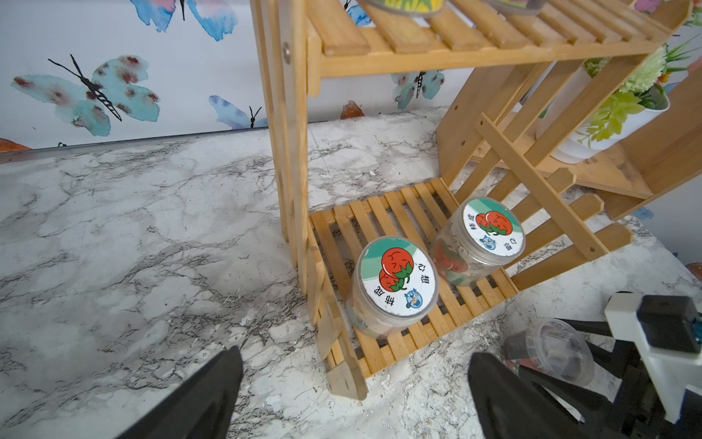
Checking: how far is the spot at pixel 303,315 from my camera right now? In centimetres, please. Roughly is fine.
31

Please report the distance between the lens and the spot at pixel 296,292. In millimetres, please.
319

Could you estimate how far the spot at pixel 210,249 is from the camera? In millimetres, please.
326

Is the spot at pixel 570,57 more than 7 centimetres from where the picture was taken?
yes

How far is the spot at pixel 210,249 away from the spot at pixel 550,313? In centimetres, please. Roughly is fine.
50

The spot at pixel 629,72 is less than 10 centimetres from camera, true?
no

